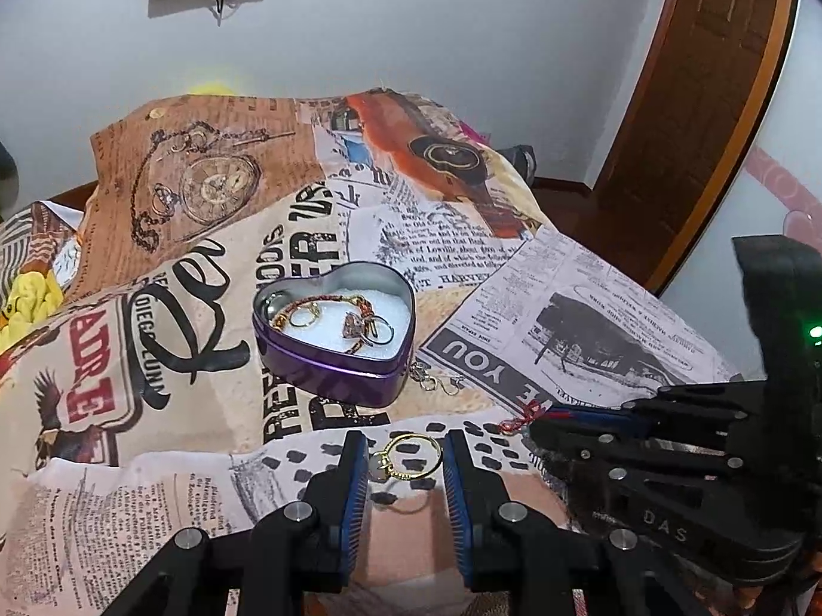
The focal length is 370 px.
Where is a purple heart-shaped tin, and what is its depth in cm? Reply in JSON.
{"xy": [335, 372], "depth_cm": 18.7}
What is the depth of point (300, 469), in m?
0.16
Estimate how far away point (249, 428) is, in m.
0.19
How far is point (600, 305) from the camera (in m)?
0.30
